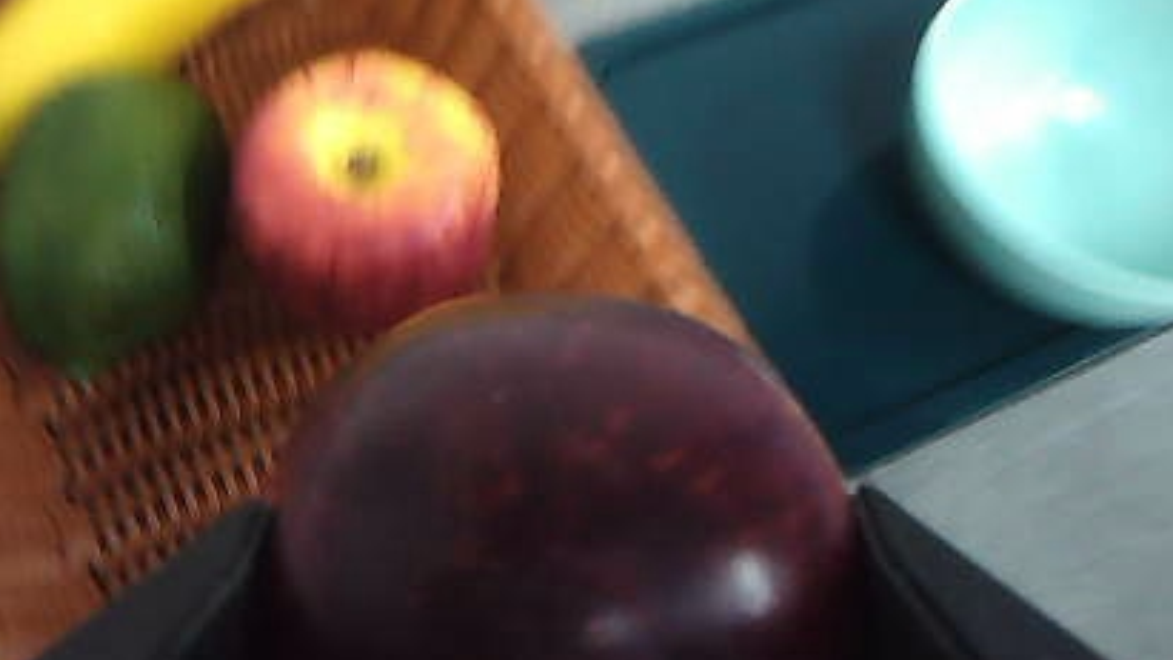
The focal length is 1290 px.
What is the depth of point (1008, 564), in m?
0.363
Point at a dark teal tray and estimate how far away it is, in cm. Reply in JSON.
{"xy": [757, 98], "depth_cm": 43.1}
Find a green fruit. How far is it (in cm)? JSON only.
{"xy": [109, 204], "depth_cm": 31.8}
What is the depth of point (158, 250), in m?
0.322
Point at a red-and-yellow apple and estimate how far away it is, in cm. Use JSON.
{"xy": [363, 161], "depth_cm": 31.7}
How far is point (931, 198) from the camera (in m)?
0.392
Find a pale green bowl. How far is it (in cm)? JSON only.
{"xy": [1137, 150], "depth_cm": 42.4}
